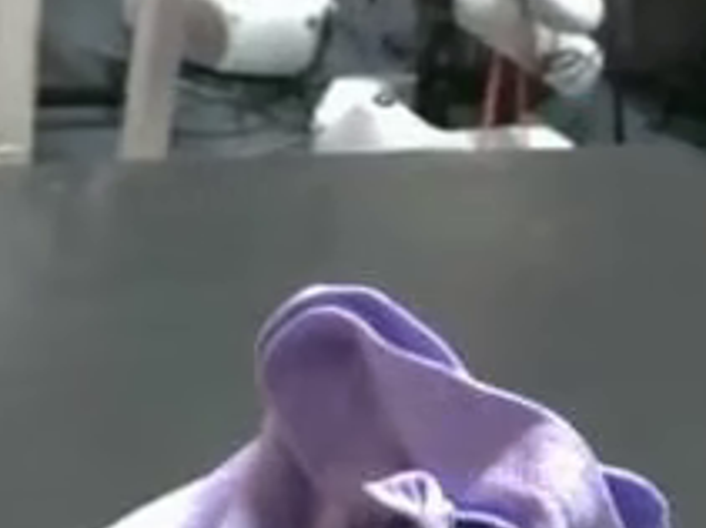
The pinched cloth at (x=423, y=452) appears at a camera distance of 9.8 inches.
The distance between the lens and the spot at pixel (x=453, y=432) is 9.8 inches.
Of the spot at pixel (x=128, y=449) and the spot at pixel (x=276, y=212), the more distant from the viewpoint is the spot at pixel (x=276, y=212).
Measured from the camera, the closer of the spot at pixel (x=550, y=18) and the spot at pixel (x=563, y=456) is the spot at pixel (x=563, y=456).
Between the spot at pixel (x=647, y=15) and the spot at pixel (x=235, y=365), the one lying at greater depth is the spot at pixel (x=647, y=15).
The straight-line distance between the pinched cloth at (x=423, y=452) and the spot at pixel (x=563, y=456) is 1.3 inches.
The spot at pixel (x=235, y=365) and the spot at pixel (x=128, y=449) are 3.1 inches apart.
